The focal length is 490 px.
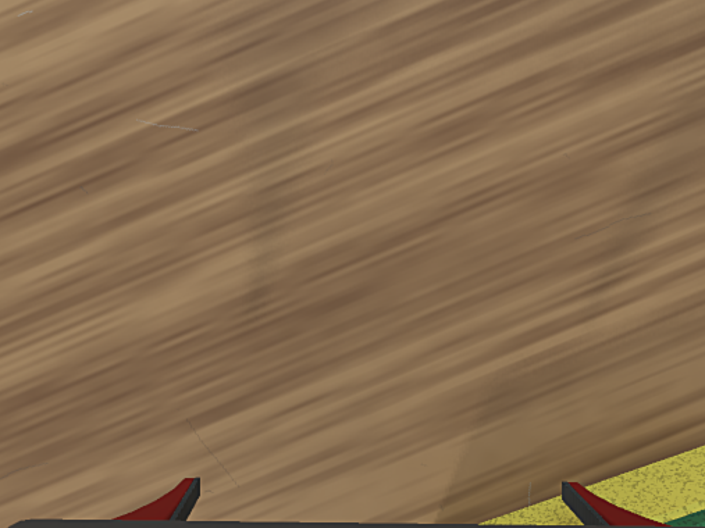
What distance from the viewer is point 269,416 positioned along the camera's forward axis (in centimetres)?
15.6

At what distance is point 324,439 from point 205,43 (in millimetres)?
129

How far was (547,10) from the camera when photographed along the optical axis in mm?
150

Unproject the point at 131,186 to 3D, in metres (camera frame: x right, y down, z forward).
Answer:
(-0.068, -0.024, 0.148)

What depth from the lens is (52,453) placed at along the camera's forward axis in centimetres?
15.3

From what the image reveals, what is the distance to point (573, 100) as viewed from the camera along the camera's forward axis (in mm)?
153

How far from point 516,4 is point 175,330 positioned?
0.145 metres

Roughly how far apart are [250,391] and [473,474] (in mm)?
76

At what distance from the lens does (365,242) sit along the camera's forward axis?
153mm

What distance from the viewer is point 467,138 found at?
0.499 feet

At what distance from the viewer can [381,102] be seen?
15.0 centimetres

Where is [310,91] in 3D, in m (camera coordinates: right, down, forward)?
(-0.013, -0.053, 0.149)

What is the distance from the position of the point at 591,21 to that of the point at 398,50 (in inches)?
2.34

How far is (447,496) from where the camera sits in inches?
6.31

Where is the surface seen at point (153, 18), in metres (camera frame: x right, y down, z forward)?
(-0.060, -0.074, 0.145)

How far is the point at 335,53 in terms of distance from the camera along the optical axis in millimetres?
148

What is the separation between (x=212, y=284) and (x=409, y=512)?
0.097 meters
